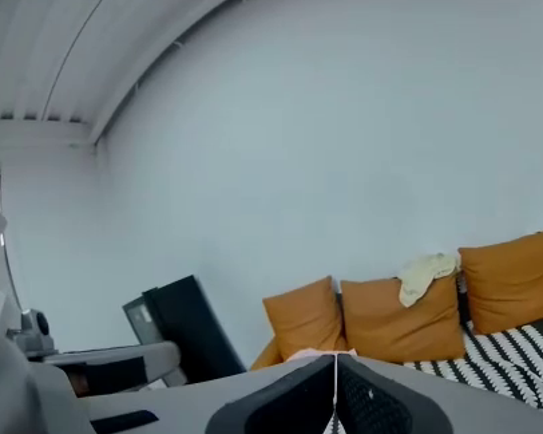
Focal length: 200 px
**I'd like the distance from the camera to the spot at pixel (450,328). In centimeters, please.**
around 46.5 cm

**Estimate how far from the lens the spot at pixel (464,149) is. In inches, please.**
around 25.4 in

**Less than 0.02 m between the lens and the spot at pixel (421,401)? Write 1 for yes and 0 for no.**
0

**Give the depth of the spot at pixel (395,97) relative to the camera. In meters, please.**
around 0.791 m

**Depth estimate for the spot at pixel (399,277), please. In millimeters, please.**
around 697 mm

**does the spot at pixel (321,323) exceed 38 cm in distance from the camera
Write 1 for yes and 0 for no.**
1

